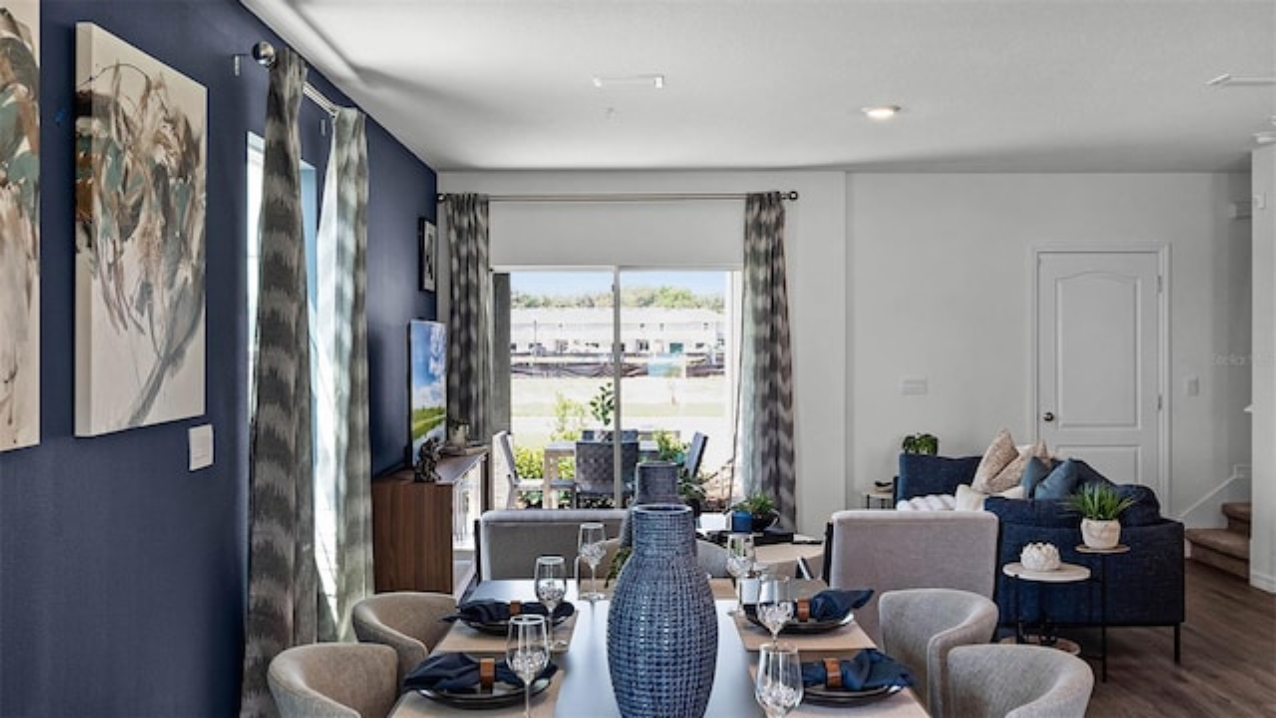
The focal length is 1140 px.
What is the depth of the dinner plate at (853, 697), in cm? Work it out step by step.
Opposite edges: (803, 694), (901, 692)
Physical size ≈ 19.2 cm
Size in pixels = √((901 − 803)² + (694 − 692)²) = 98 px
Depth = focal length × physical size / size in pixels = 1140 × 19.2 / 98 = 223.3 cm
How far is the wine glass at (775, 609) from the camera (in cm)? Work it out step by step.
Opposite edges: (775, 576), (775, 642)
Physical size ≈ 14.7 cm
Size in pixels = 642 − 576 = 66 px
Depth = focal length × physical size / size in pixels = 1140 × 14.7 / 66 = 253.9 cm
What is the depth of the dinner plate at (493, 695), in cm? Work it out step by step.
Opposite edges: (413, 690), (552, 677)
Physical size ≈ 27.7 cm
Size in pixels = √((552 − 413)² + (690 − 677)²) = 140 px
Depth = focal length × physical size / size in pixels = 1140 × 27.7 / 140 = 225.6 cm
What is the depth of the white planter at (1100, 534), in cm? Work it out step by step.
Opposite edges: (1081, 534), (1121, 534)
Physical size ≈ 17.4 cm
Size in pixels = 1121 − 1081 = 40 px
Depth = focal length × physical size / size in pixels = 1140 × 17.4 / 40 = 495.9 cm
